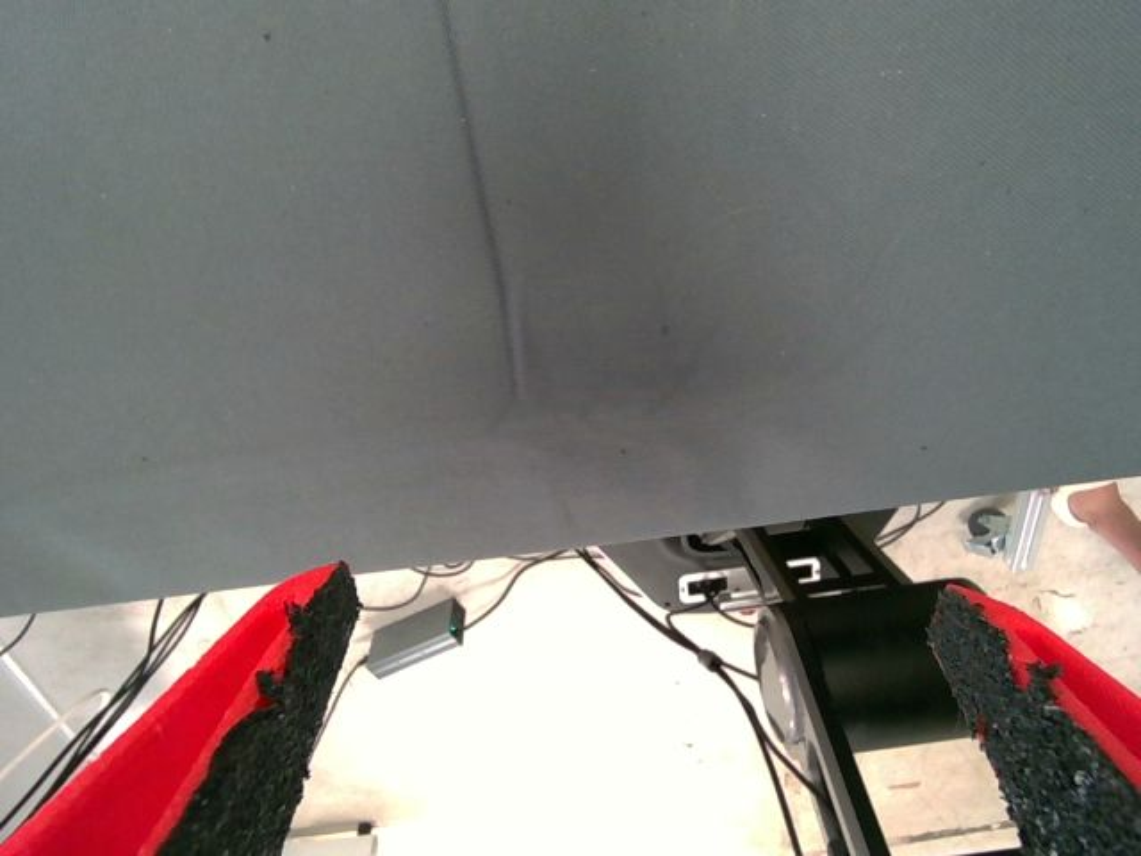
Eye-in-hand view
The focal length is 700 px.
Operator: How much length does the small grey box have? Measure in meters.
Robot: 0.22 meters
